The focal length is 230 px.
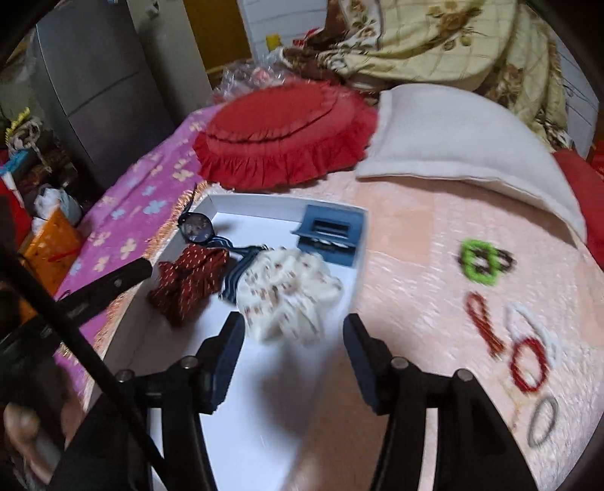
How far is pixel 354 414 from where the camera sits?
145 mm

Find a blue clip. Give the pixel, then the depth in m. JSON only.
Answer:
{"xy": [328, 234], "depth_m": 0.224}

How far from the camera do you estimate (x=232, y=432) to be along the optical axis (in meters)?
0.144

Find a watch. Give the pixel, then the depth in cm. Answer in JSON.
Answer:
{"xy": [196, 227], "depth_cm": 25.9}

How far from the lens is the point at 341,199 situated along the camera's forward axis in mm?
278

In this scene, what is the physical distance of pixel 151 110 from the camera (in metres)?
0.935

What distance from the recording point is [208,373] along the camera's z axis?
70 millimetres

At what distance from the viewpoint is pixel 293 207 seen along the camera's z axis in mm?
254

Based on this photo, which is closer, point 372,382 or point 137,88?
point 372,382

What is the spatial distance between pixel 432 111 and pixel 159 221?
463 mm

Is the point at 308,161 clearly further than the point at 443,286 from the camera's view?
Yes

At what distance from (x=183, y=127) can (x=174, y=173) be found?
0.258 m

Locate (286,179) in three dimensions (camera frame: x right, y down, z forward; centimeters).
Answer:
(-0.7, -10.0, 28.3)

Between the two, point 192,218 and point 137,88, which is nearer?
point 192,218

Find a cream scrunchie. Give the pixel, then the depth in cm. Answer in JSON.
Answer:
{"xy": [291, 295], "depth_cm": 18.3}

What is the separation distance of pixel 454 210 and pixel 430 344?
17.8cm

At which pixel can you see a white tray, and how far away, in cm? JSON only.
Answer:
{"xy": [211, 206], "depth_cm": 29.5}

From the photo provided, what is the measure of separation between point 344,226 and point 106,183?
1268mm

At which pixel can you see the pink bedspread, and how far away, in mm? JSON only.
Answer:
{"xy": [434, 242], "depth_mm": 220}

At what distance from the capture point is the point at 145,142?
1013 mm

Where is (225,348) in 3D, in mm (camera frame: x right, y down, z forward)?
(-27, 37, 86)

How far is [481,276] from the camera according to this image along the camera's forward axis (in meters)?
0.180
